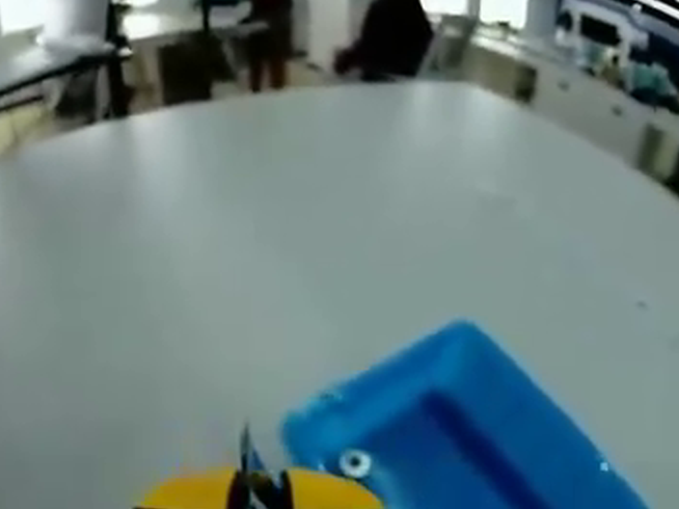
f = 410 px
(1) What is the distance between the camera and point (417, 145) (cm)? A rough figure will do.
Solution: 58
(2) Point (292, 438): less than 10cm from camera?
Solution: no
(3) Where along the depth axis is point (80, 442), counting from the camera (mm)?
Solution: 178
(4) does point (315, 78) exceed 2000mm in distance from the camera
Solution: yes
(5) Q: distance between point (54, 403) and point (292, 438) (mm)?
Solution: 154
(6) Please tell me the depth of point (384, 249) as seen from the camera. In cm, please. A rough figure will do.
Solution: 36
